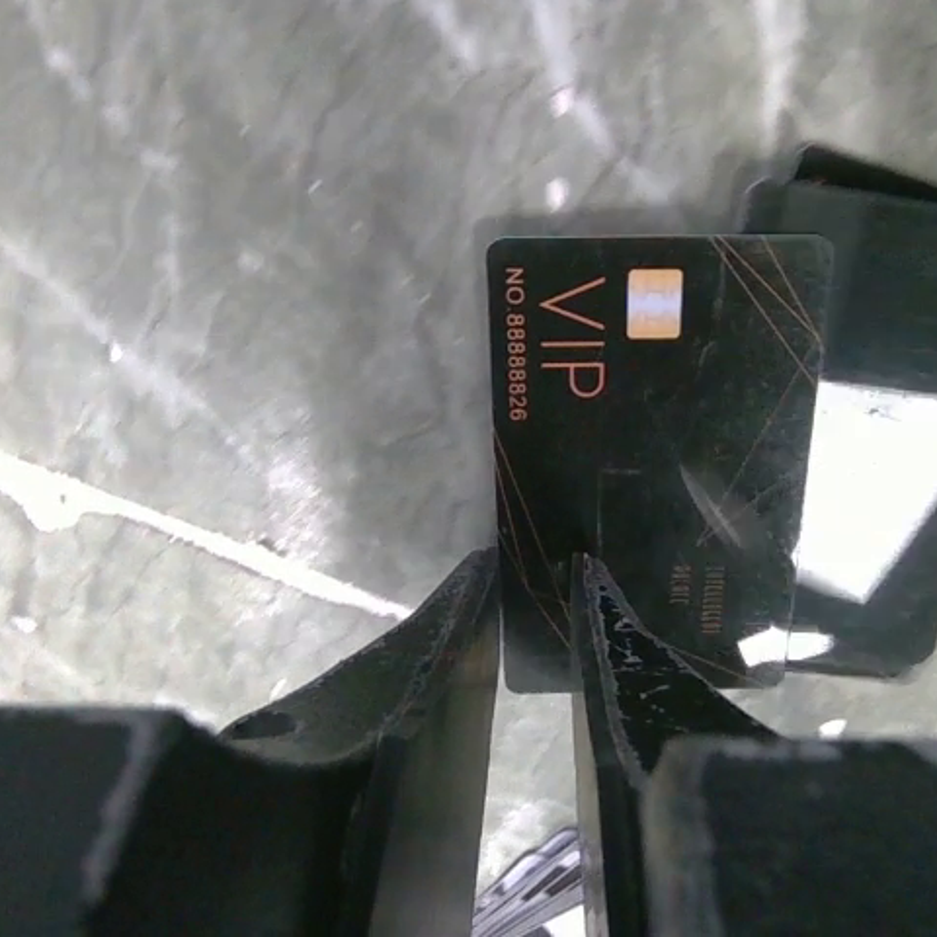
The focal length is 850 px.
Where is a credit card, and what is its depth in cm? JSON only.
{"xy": [656, 330], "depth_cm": 13.4}
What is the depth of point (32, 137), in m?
0.12
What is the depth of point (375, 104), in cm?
12.3
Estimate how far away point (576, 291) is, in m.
0.13
